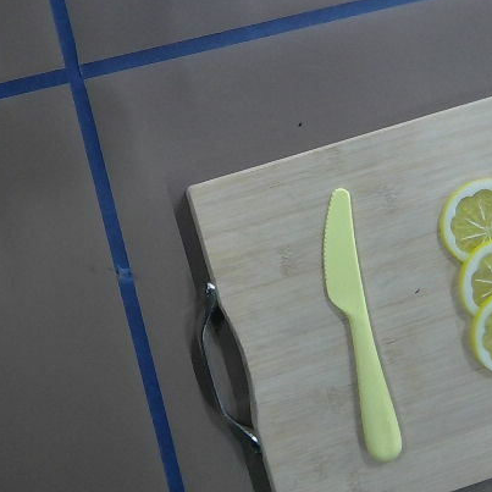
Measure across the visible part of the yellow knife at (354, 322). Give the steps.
Actual size ≈ 17.0 cm
Edge pixels: (329, 203), (384, 460)
Size in pixels = sqrt((384 - 329)^2 + (460 - 203)^2) = 263 px
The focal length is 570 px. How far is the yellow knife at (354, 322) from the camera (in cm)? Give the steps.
Depth = focal length * actual size / size in pixels = 570 * 17.0 / 263 = 36.8 cm
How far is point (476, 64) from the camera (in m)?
0.385
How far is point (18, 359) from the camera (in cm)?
36.5
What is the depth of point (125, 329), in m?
0.369
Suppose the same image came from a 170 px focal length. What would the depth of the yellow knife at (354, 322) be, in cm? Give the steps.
Depth = focal length * actual size / size in pixels = 170 * 17.0 / 263 = 11.0 cm
